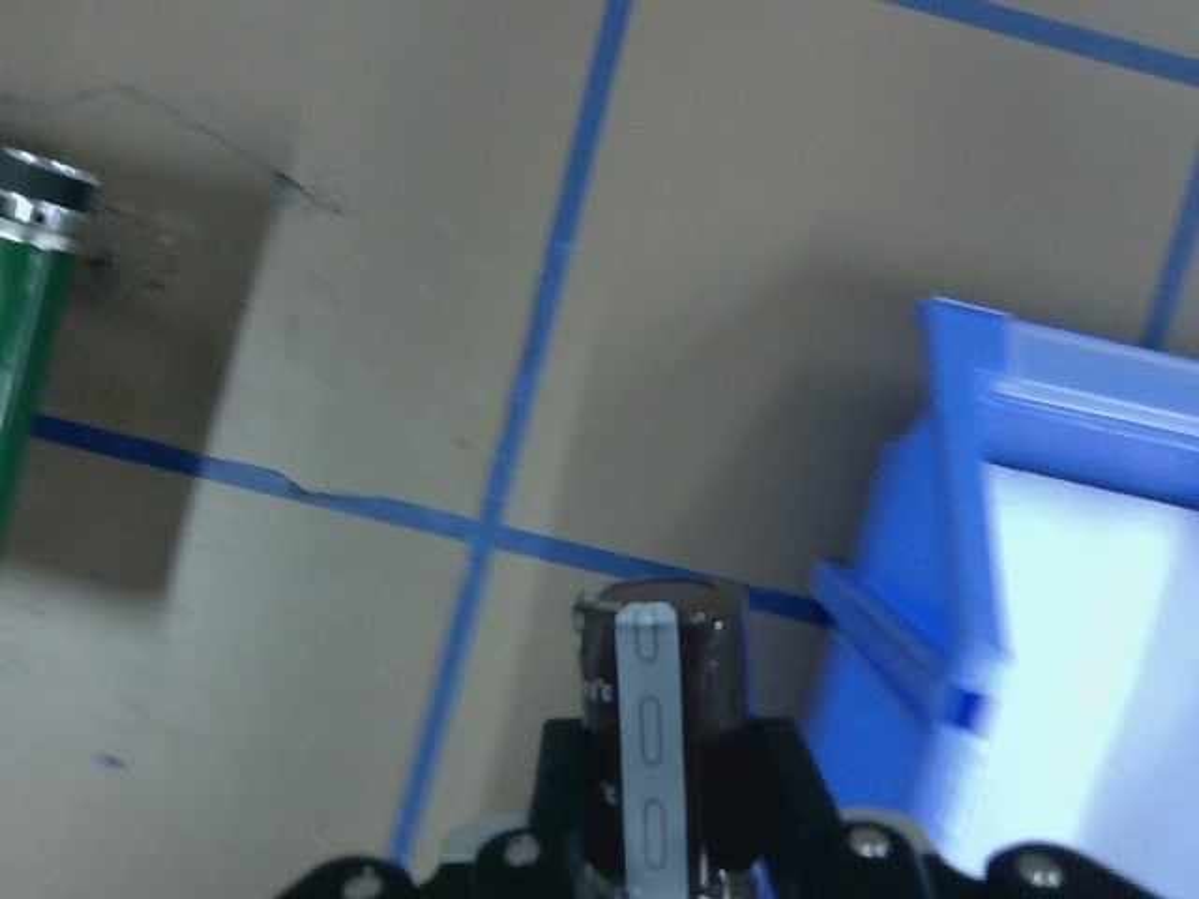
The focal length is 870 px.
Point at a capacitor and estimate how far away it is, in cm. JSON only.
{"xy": [660, 641], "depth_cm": 13.7}
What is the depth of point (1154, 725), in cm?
34.7
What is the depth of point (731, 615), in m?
0.142
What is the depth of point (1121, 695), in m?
0.345
